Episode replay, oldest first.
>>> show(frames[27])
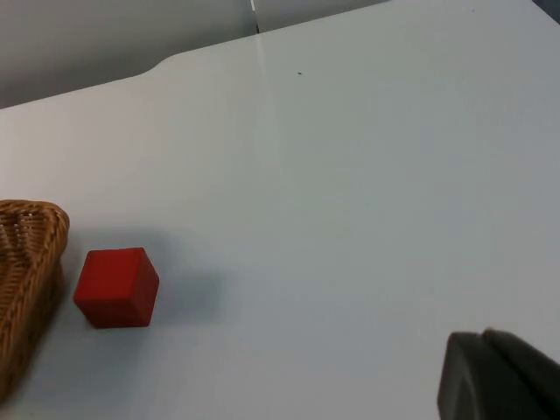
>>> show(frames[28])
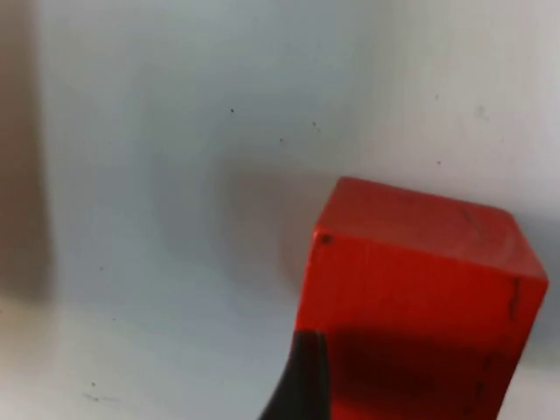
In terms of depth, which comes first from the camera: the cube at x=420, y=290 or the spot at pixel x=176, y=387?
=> the cube at x=420, y=290
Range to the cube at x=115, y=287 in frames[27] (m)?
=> ~0.433 meters
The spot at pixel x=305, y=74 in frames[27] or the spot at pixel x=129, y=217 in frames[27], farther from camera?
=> the spot at pixel x=305, y=74 in frames[27]
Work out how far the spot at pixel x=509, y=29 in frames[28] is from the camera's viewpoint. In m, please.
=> ~0.134 meters
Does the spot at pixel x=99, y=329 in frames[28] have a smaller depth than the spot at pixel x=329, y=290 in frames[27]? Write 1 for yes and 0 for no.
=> 1
